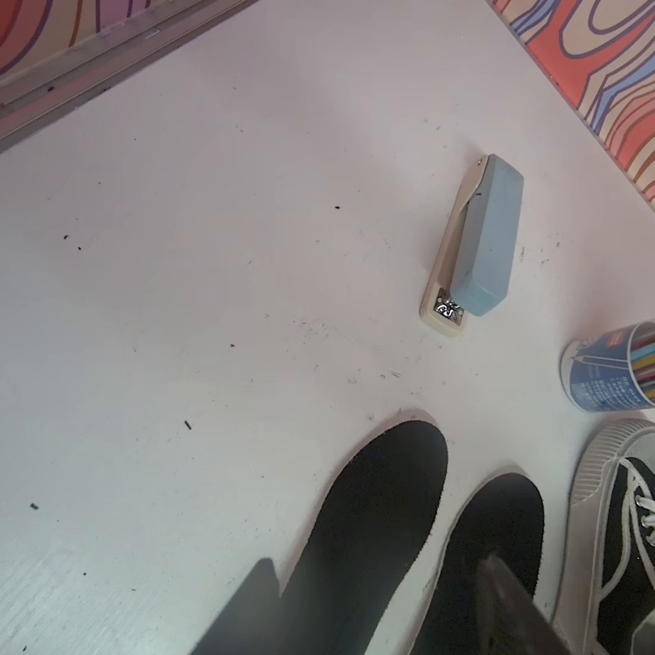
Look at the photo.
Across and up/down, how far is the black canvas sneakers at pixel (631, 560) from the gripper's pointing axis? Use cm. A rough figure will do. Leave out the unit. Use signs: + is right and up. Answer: (20, -18)
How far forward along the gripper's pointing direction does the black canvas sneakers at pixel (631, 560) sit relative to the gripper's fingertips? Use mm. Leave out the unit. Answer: 143
